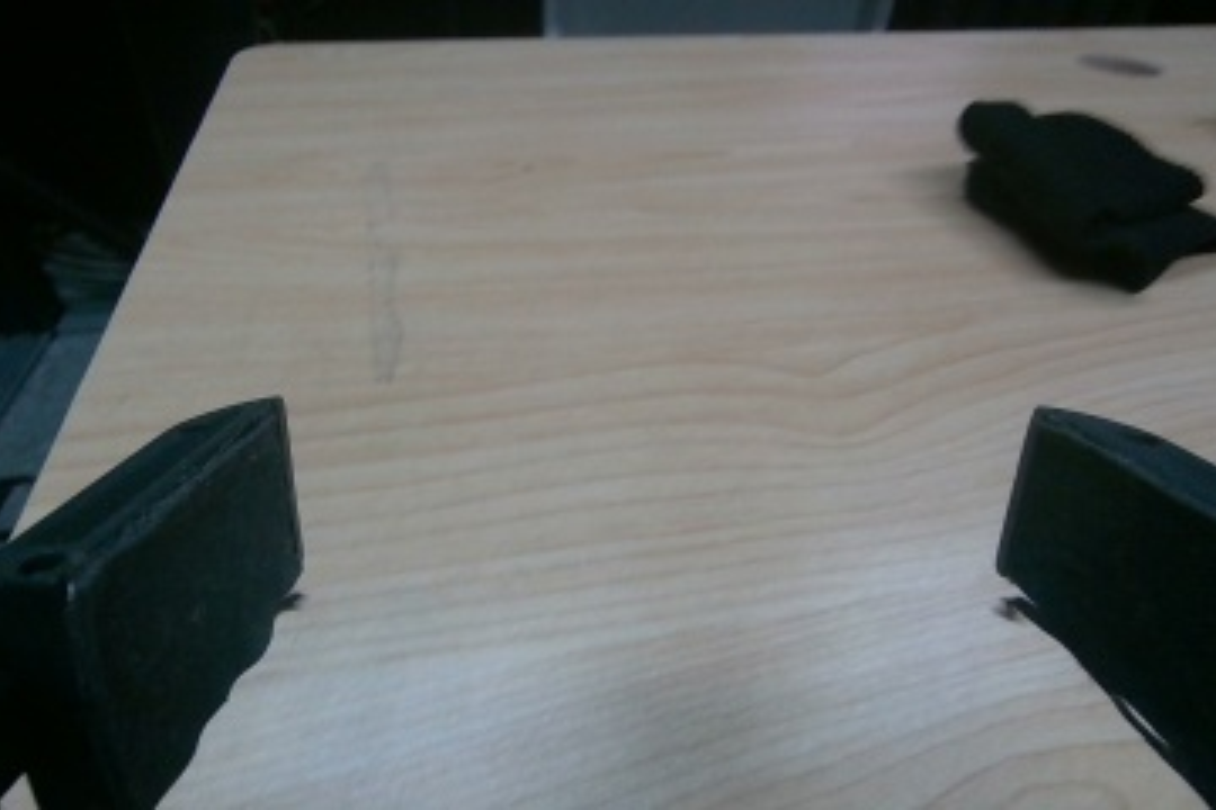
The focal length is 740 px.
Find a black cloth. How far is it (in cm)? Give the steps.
Location: (1065, 180)
Opposite edges: (961, 122), (1192, 256)
Apparent size = √((1192 - 961)² + (256 - 122)²) = 267 px
True size ≈ 9.5 cm
Depth = focal length · true size / apparent size = 740 · 9.5 / 267 = 26.3 cm
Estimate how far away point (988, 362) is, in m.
0.22
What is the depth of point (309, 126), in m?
0.34
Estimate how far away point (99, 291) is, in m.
1.08
